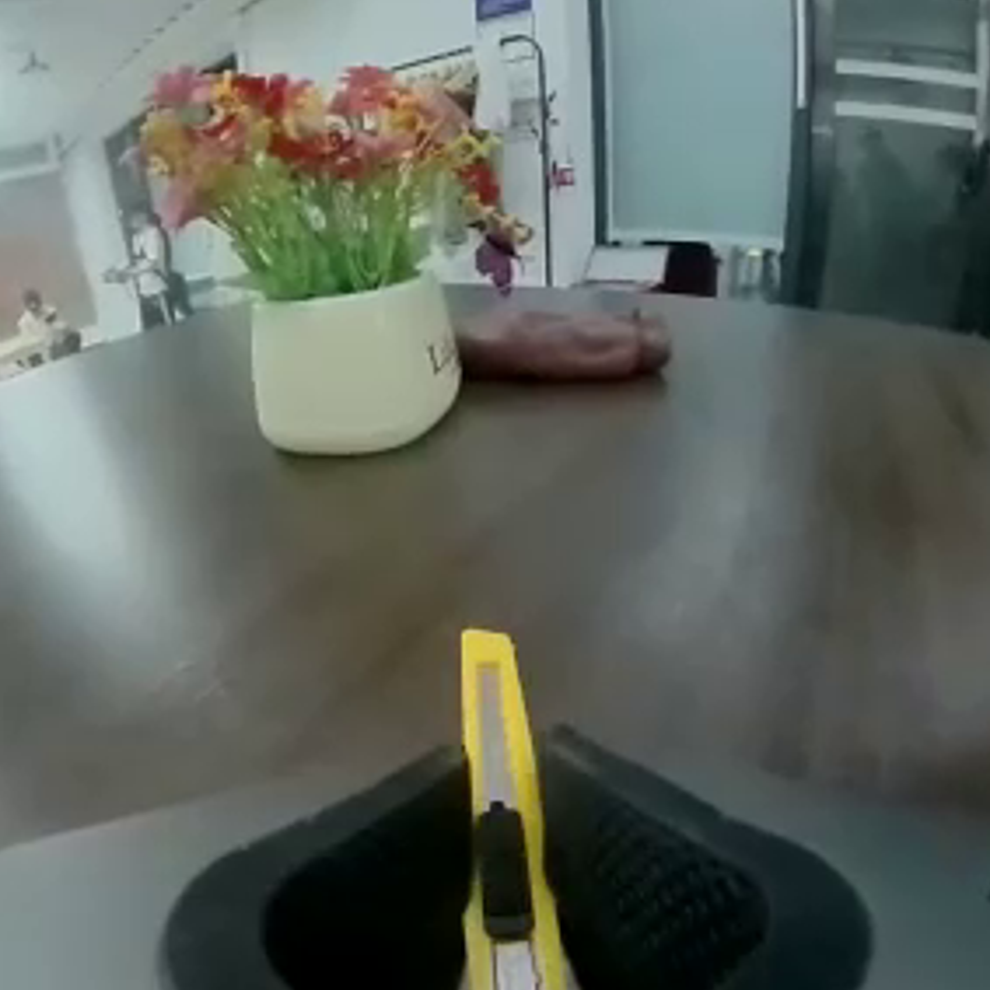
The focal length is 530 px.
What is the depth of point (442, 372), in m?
0.29
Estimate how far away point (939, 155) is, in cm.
153.3
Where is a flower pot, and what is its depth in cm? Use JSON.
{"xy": [355, 372], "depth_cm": 25.8}
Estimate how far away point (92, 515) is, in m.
0.24
